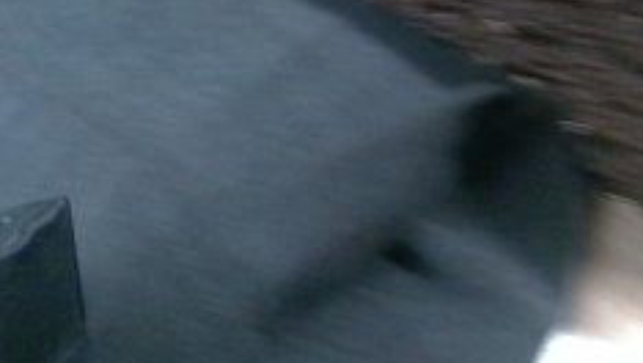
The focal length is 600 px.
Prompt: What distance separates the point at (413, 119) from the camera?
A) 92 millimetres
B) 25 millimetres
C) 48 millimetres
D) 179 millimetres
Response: D

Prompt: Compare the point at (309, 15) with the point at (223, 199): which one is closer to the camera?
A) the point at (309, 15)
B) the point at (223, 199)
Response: B

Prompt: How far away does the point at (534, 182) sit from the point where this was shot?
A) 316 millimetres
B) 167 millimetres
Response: B

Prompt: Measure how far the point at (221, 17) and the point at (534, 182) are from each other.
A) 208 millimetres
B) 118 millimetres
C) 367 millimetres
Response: B

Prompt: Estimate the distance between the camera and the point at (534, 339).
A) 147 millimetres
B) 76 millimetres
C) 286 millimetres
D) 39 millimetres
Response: A

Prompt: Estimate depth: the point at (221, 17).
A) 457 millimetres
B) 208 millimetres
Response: B

